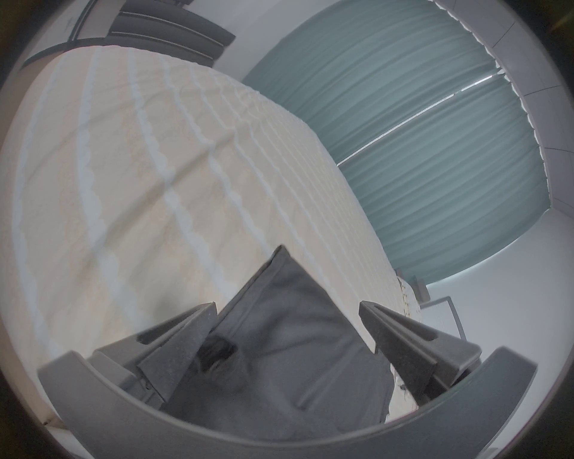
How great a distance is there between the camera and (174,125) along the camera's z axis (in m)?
0.16

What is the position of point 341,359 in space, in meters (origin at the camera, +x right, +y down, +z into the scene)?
(0.091, 0.216, 0.203)

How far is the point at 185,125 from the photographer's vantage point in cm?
17.2

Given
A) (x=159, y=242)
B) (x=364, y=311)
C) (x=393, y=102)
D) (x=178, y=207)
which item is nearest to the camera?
(x=364, y=311)

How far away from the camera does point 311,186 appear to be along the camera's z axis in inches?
16.78

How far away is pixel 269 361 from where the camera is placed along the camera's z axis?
0.406 feet

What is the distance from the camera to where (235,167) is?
0.22 metres

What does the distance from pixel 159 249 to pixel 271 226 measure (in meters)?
0.14

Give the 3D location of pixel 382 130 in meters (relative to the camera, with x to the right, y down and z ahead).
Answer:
(0.894, -0.931, 1.158)

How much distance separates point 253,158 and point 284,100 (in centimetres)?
180.0

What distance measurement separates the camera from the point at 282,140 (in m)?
0.43

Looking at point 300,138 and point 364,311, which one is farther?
point 300,138

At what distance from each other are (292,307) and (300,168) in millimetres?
358

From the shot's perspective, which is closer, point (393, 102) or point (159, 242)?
point (159, 242)

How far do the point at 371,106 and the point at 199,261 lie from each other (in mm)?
1780

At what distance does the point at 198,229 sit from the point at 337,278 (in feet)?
0.91

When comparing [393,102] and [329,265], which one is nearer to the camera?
[329,265]

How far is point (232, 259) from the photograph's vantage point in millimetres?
155

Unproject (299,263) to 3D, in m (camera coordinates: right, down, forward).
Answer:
(0.019, 0.051, 0.236)

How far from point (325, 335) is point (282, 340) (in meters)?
0.09

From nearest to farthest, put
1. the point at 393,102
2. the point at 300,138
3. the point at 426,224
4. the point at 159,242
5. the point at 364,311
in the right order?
the point at 364,311 → the point at 159,242 → the point at 300,138 → the point at 393,102 → the point at 426,224

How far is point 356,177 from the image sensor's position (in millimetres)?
1434

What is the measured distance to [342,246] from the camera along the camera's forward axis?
408 millimetres
